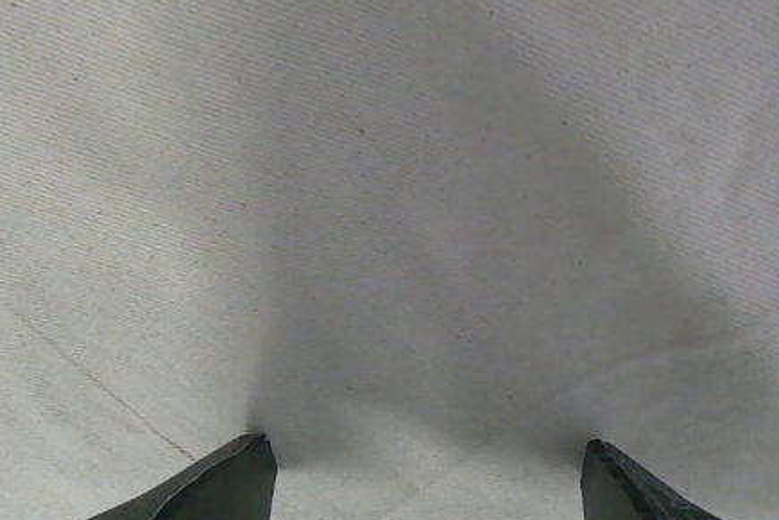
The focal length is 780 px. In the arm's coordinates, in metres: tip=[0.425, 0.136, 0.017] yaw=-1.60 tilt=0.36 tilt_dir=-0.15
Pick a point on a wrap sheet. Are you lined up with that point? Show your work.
Wrap sheet: at (439, 199)
Where the gripper would land: (424, 444)
Offset right in the image ≈ 0.003 m
Offset up in the image ≈ 0.050 m
Image right, in the arm's axes = (cos(yaw), sin(yaw)) = (cos(-1.60), sin(-1.60)) = (-0.029, -1.000)
Image up, in the arm's axes = (-sin(yaw), cos(yaw)) = (1.000, -0.029)
Move = offset right * image right + offset up * image up = 0.003 * (-0.029, -1.000) + 0.050 * (1.000, -0.029) = (0.050, -0.004) m
Goal = tip + move = (0.425, 0.136) + (0.050, -0.004) = (0.475, 0.132) m
Length of the move = sqrt(0.050^2 + (-0.004)^2) = 0.050 m
Lined up (within 0.02 m)? 0.050 >= 0.02, so no
